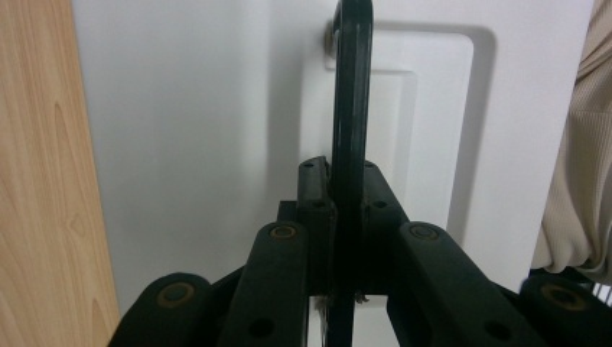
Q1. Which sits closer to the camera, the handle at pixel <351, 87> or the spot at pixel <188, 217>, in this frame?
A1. The handle at pixel <351, 87>.

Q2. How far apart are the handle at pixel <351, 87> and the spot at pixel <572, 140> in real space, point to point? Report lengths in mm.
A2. 345 millimeters.

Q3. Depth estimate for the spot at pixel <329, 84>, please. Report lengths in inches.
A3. 6.7 inches.

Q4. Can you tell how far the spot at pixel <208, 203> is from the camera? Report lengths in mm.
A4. 183 millimeters.

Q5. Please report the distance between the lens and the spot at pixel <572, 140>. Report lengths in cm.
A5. 31.0 centimeters.

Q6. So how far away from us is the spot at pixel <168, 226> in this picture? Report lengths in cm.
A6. 18.5 centimeters.

